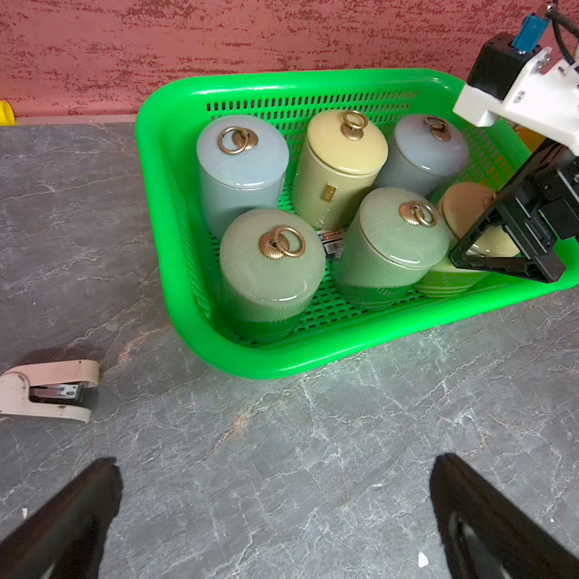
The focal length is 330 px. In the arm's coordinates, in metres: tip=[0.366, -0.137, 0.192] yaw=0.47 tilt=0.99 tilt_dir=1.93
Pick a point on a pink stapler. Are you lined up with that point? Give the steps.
Pink stapler: pixel (44, 388)
Going straight down, the gripper lands at: (236, 478)
Error right in the image ~ -0.145 m
Error up in the image ~ 0.055 m
Image right, in the arm's axes = (cos(yaw), sin(yaw)) = (cos(0.47), sin(0.47)) = (0.892, 0.453)
Image up, in the arm's axes = (-sin(yaw), cos(yaw)) = (-0.453, 0.892)
Move = error right * image right + error up * image up = -0.145 * (0.892, 0.453) + 0.055 * (-0.453, 0.892) = (-0.154, -0.017) m
New position = tip + move = (0.366, -0.137) + (-0.154, -0.017) = (0.212, -0.154) m
Distance to move = sqrt((-0.154)**2 + (-0.017)**2) = 0.155 m
Lined up (within 0.02 m)? 0.155 >= 0.02, so no
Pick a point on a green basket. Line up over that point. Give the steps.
Green basket: pixel (266, 368)
Going straight down, the gripper lands at: (236, 478)
Error right in the image ~ 0.009 m
Error up in the image ~ 0.053 m
Image right, in the arm's axes = (cos(yaw), sin(yaw)) = (cos(0.47), sin(0.47)) = (0.892, 0.453)
Image up, in the arm's axes = (-sin(yaw), cos(yaw)) = (-0.453, 0.892)
Move = error right * image right + error up * image up = 0.009 * (0.892, 0.453) + 0.053 * (-0.453, 0.892) = (-0.016, 0.051) m
New position = tip + move = (0.366, -0.137) + (-0.016, 0.051) = (0.350, -0.086) m
Distance to move = sqrt((-0.016)**2 + 0.051**2) = 0.053 m
Lined up already (within 0.02 m)? 0.053 >= 0.02, so no
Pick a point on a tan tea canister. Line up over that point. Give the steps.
Tan tea canister: pixel (462, 205)
Going straight down, the gripper lands at: (236, 478)
Error right in the image ~ 0.184 m
Error up in the image ~ 0.197 m
Image right, in the arm's axes = (cos(yaw), sin(yaw)) = (cos(0.47), sin(0.47)) = (0.892, 0.453)
Image up, in the arm's axes = (-sin(yaw), cos(yaw)) = (-0.453, 0.892)
Move = error right * image right + error up * image up = 0.184 * (0.892, 0.453) + 0.197 * (-0.453, 0.892) = (0.075, 0.259) m
New position = tip + move = (0.366, -0.137) + (0.075, 0.259) = (0.441, 0.122) m
Distance to move = sqrt(0.075**2 + 0.259**2) = 0.270 m
Lined up already (within 0.02 m)? 0.270 >= 0.02, so no
